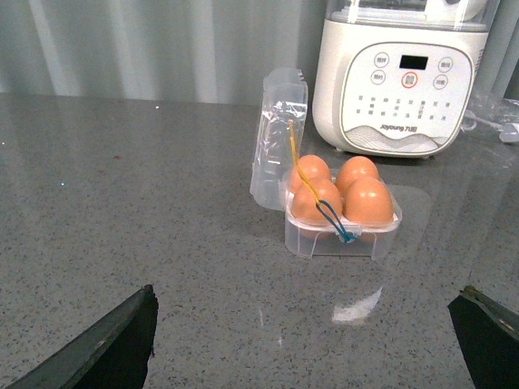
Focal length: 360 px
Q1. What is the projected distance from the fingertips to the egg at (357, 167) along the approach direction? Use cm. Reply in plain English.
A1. It's 24.5 cm.

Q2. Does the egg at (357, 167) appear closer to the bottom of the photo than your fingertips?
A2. No.

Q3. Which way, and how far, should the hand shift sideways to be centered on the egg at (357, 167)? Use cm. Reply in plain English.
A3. 7.3 cm right to line up with the egg at (357, 167).

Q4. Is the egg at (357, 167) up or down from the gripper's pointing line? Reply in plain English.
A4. For pointing at the egg at (357, 167), the required vertical shift in the gripper frame is down.

